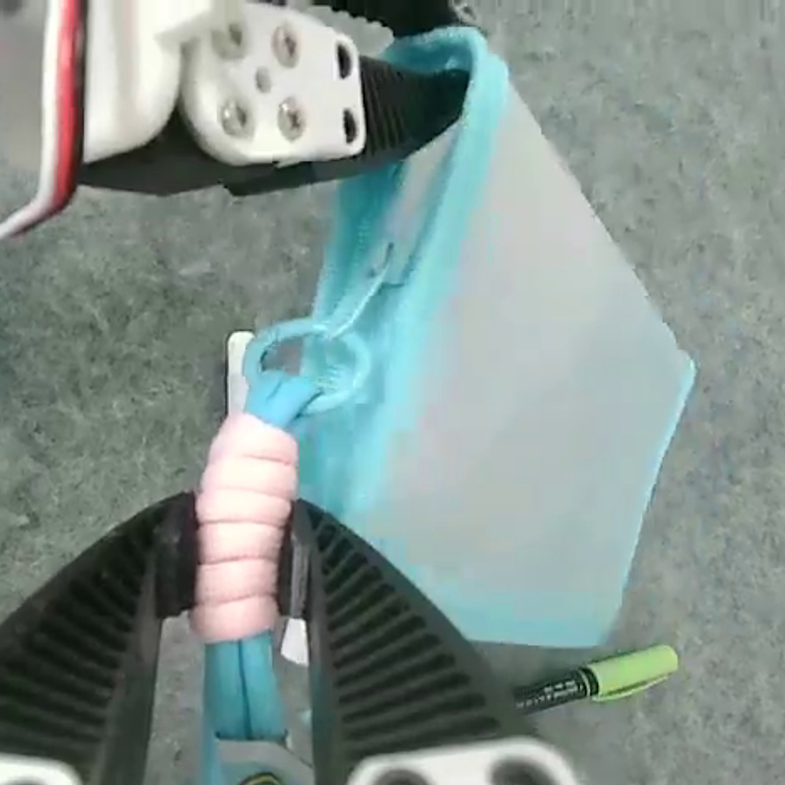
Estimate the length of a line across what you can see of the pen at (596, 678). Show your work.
Actual size: about 1.6 cm
Endpoints: (592, 661), (602, 700)
Size in pixels = sqrt((602 - 592)^2 + (700 - 661)^2) = 40 px
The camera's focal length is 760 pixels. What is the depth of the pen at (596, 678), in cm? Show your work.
Distance = focal length * actual size / size in pixels = 760 * 1.6 / 40 = 30.4 cm
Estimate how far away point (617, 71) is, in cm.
33.1
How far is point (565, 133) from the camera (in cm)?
32.4
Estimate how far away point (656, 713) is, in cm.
31.3
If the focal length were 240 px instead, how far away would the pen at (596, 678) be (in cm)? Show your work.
Distance = focal length * actual size / size in pixels = 240 * 1.6 / 40 = 9.6 cm
